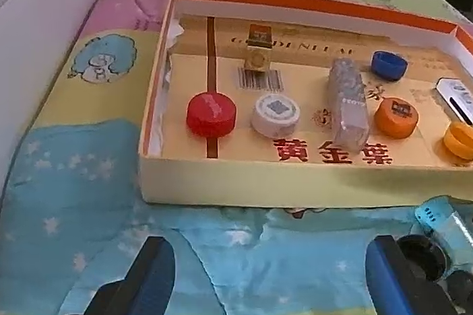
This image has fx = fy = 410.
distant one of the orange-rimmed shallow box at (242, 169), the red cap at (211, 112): red cap
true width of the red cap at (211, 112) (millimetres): 29
